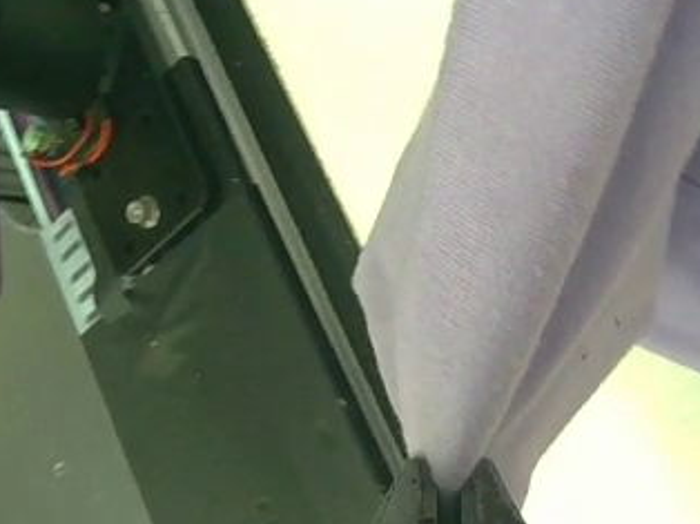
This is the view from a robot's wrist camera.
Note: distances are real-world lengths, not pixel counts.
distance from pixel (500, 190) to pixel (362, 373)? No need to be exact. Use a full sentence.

Measured point to point, pixel (500, 190) and pixel (362, 373) are 22 cm apart.

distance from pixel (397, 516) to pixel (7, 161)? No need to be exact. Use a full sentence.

Measured point to point, pixel (397, 516) and pixel (7, 161) are 41 cm apart.

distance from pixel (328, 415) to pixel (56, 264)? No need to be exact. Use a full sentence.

Measured point to point, pixel (328, 415) and pixel (56, 264) are 18 cm apart.

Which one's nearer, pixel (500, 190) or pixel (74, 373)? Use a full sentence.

Between pixel (500, 190) and pixel (74, 373), the one more in the foreground is pixel (500, 190).

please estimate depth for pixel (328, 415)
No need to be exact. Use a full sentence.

Pixel (328, 415) sits 34 cm from the camera.

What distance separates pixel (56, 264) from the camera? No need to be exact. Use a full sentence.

From where the picture was taken, pixel (56, 264) is about 45 cm away.

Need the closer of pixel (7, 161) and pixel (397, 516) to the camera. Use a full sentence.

In the depth comparison of pixel (7, 161) and pixel (397, 516), the closer one is pixel (397, 516).

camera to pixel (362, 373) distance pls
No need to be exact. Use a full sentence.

From the viewpoint of this photo, pixel (362, 373) is 34 cm away.

